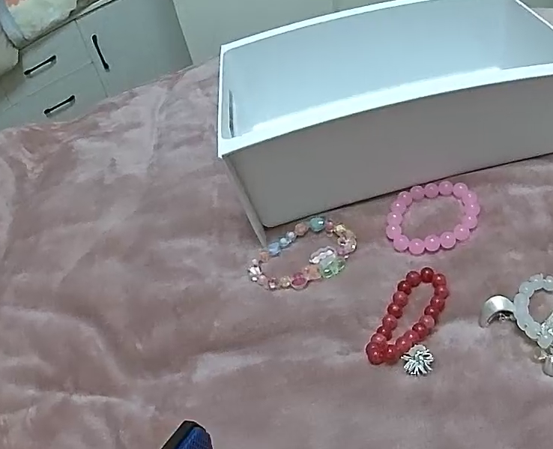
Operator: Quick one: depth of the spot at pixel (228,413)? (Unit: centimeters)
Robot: 26.5 centimeters.
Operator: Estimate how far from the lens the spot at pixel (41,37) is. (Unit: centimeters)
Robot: 130.0 centimeters or so.
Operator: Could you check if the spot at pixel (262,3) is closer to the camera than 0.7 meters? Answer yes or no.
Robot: No.
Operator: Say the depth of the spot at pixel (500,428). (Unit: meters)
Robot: About 0.211 meters from the camera.
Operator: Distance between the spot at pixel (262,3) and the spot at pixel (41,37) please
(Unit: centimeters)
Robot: approx 78.3 centimeters
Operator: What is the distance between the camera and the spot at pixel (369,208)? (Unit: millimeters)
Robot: Looks like 363 millimeters.
